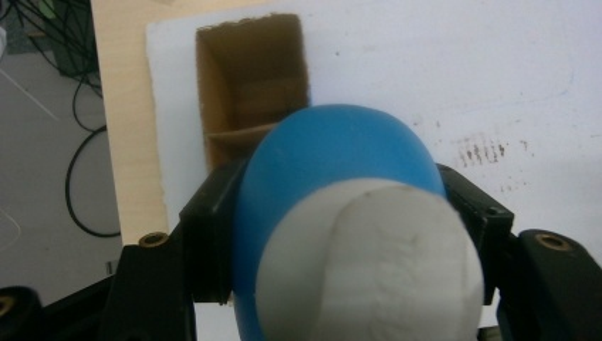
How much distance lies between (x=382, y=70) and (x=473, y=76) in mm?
128

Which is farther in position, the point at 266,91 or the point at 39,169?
the point at 39,169

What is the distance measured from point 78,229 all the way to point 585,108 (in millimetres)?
1460

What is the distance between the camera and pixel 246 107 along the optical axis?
0.441 meters

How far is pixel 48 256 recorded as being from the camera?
1.152m

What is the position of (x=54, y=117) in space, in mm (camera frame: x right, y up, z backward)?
(-938, 204, -1161)

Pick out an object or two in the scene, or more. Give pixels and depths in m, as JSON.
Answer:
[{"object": "white cap", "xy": [369, 267], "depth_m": 0.055}]

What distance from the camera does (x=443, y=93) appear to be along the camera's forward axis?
1.424 ft

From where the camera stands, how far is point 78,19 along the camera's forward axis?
1078 millimetres

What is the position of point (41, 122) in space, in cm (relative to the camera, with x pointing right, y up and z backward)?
(-98.8, 18.3, -116.4)

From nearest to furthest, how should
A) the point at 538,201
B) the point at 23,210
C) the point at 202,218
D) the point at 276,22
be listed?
the point at 202,218
the point at 276,22
the point at 538,201
the point at 23,210

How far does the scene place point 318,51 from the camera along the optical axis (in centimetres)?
44.2

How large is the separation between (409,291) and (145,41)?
1.745 ft

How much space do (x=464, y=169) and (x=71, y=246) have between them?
1.338 meters

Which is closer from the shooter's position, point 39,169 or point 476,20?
point 476,20

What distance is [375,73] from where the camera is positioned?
17.25 inches

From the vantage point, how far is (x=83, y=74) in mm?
1130

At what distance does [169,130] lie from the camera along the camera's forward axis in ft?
1.494
